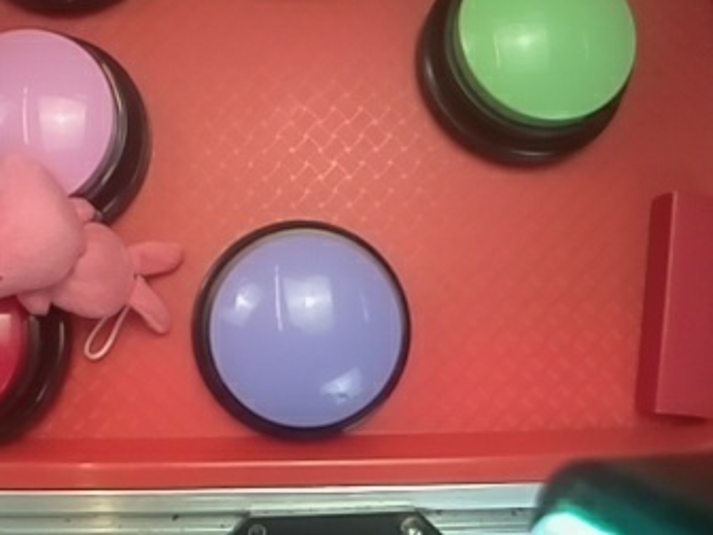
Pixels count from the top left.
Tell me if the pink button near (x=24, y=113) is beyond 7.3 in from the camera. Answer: Yes.
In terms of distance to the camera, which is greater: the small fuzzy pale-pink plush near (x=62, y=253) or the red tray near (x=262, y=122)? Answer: red tray
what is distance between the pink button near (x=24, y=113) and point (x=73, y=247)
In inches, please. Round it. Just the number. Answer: 2
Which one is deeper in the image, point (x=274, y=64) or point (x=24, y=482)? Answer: point (x=274, y=64)
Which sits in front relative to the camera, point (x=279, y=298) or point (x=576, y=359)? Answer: point (x=279, y=298)
